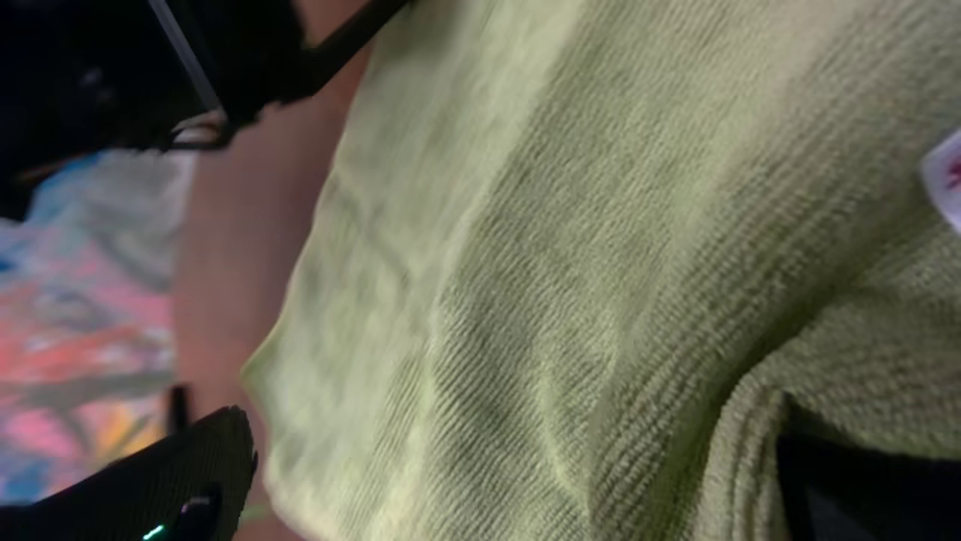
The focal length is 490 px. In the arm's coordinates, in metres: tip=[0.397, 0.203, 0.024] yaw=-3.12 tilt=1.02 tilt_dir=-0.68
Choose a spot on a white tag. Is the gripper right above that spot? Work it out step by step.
White tag: pixel (942, 163)
Where the gripper would land: (586, 429)
Gap right in the picture ≈ 0.067 m
Gap up in the picture ≈ 0.048 m
Picture right, in the arm's axes = (cos(yaw), sin(yaw)) = (cos(-3.12), sin(-3.12)) = (-1.000, -0.022)
Picture up, in the arm's axes = (-sin(yaw), cos(yaw)) = (0.022, -1.000)
Move = gap right × picture right + gap up × picture up = 0.067 × (-1.000, -0.022) + 0.048 × (0.022, -1.000) = (-0.066, -0.049) m
Goal = tip + move = (0.397, 0.203) + (-0.066, -0.049) = (0.331, 0.154) m
Distance to move = √((-0.066)² + (-0.049)²) = 0.082 m
Lined up (within 0.02 m)? 0.082 ≥ 0.02, so no
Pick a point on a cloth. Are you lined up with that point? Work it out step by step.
Cloth: pixel (628, 271)
Where the gripper would land: (586, 429)
Gap right in the picture ≈ 0.011 m
Gap up in the picture ≈ 0.038 m
Picture right, in the arm's axes = (cos(yaw), sin(yaw)) = (cos(-3.12), sin(-3.12)) = (-1.000, -0.022)
Picture up, in the arm's axes = (-sin(yaw), cos(yaw)) = (0.022, -1.000)
Move = gap right × picture right + gap up × picture up = 0.011 × (-1.000, -0.022) + 0.038 × (0.022, -1.000) = (-0.010, -0.038) m
Goal = tip + move = (0.397, 0.203) + (-0.010, -0.038) = (0.387, 0.165) m
Distance to move = √((-0.010)² + (-0.038)²) = 0.039 m
Lined up (within 0.02 m)? 0.039 ≥ 0.02, so no
